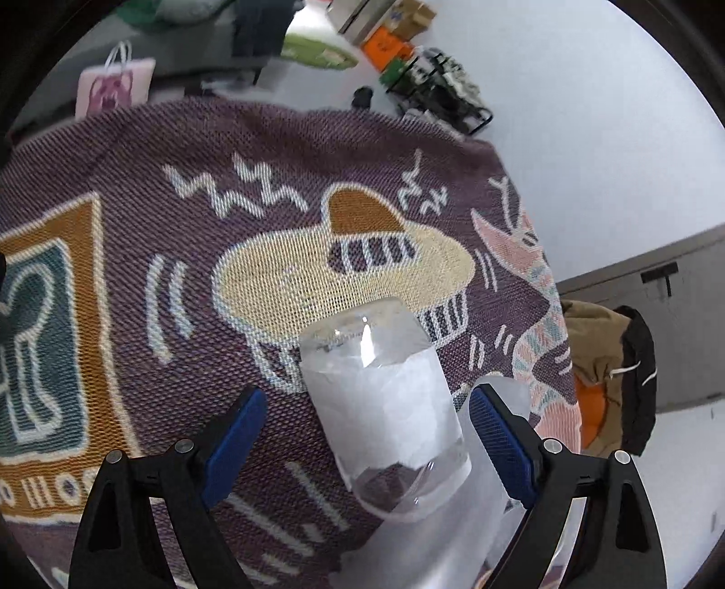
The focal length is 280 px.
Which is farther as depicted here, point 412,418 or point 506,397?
point 506,397

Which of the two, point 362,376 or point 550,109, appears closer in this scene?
point 362,376

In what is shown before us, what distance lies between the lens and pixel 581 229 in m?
1.076

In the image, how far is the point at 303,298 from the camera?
0.163m

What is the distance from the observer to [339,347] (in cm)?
11.6

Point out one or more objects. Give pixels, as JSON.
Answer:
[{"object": "frosted cup", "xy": [458, 535]}, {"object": "clear cup", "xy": [385, 399]}, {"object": "patterned purple blanket", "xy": [136, 190]}]

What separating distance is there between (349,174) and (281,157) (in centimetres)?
5.8

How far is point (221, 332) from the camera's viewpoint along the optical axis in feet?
0.437

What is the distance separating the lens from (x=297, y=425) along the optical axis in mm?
145

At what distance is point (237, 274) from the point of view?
14.4 cm

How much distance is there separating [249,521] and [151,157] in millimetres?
219

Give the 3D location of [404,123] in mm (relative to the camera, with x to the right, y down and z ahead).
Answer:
(30, -150, 186)

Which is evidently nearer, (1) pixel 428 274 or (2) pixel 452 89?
(1) pixel 428 274

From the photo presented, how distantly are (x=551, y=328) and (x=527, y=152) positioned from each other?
143.2 centimetres

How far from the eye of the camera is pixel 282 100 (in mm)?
1074

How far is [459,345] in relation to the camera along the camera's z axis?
223mm

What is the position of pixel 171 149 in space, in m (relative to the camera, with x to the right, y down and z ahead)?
(-0.116, -0.096, 0.114)

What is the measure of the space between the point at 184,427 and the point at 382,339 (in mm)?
111
